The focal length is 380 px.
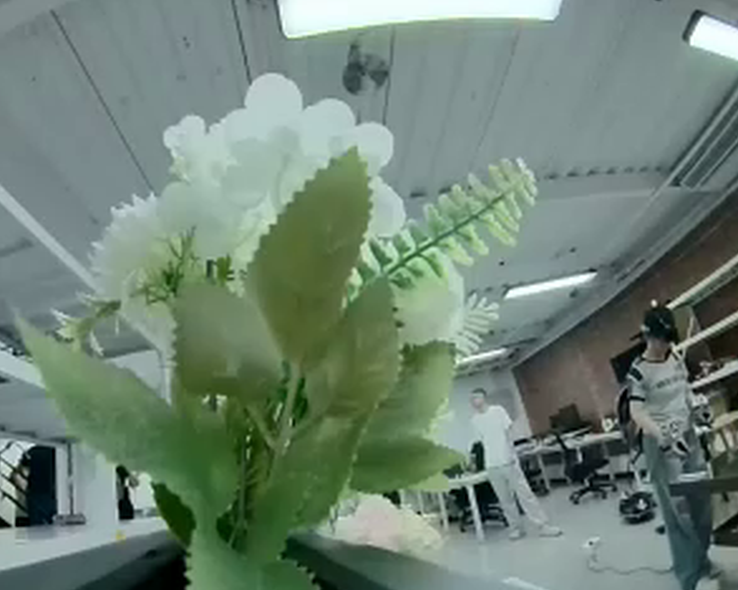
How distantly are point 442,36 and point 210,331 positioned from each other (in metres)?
2.292

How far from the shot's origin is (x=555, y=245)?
4365 millimetres

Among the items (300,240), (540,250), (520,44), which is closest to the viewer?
(300,240)

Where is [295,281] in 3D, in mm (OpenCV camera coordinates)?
(-16, -3, 87)

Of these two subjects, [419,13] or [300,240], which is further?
[419,13]

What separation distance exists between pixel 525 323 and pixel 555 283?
4.089 ft

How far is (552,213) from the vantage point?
12.186 feet

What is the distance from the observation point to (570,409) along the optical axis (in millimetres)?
5312

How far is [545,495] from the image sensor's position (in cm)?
564.7

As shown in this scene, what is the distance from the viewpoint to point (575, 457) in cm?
548.8

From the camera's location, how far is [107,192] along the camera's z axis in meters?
1.967

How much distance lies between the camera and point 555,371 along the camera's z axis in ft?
18.173

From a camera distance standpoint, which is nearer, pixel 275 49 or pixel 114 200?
pixel 275 49

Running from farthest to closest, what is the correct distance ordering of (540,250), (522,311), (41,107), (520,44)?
1. (522,311)
2. (540,250)
3. (520,44)
4. (41,107)

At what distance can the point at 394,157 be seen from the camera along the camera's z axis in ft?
8.520

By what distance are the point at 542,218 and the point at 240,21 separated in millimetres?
3168

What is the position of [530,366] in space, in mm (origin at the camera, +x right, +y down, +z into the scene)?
(2458, 1019, 5859)

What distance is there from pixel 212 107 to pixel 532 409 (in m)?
5.758

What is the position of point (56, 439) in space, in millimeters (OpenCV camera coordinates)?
(-1458, 696, 1313)

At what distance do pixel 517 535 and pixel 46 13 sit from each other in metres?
5.729

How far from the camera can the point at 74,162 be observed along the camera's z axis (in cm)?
168.5

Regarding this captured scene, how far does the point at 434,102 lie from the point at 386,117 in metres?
0.300

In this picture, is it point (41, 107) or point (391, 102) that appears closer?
point (41, 107)
